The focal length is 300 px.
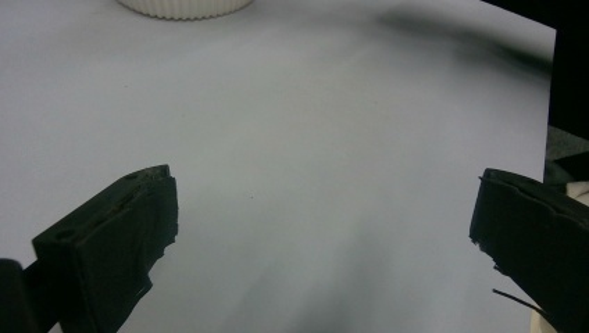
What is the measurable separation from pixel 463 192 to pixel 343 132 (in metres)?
0.087

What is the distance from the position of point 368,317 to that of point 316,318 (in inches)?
0.96

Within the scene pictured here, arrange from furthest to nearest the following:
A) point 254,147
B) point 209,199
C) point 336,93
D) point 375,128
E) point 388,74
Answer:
point 388,74 > point 336,93 > point 375,128 > point 254,147 > point 209,199

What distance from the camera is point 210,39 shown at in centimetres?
26.8

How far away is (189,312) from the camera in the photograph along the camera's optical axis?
0.411 feet

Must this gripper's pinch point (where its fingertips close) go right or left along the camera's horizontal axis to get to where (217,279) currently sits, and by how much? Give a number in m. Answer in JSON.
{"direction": "left", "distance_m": 0.044}

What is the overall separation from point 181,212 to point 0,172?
0.095 m

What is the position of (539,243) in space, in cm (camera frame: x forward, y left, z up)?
(6.7, -5.5, -1.7)

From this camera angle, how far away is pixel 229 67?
244mm

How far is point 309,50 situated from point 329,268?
20.7 cm

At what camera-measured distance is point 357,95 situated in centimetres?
24.6

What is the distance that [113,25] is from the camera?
259 mm

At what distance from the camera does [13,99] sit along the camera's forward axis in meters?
0.187

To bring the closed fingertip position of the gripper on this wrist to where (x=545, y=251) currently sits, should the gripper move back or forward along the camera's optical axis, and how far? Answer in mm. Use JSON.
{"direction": "back", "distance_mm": 47}

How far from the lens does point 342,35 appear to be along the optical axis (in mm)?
310

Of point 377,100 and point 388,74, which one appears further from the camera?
point 388,74

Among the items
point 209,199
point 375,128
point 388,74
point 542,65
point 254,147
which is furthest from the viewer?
point 542,65

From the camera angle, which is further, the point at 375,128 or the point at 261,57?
the point at 261,57

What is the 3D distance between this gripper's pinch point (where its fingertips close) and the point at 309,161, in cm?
7.8

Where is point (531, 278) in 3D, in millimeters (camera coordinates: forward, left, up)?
(70, -55, -26)

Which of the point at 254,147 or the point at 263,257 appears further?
the point at 254,147

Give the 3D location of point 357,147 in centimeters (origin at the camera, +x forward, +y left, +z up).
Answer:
(20.6, -4.3, 1.3)

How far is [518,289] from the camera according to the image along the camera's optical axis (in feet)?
0.509

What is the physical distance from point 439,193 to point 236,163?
12.8cm

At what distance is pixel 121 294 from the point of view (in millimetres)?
62

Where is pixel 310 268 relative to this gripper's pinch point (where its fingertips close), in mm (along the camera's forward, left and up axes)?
(32, 2, -42)

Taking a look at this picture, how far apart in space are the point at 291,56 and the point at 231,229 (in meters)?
0.177
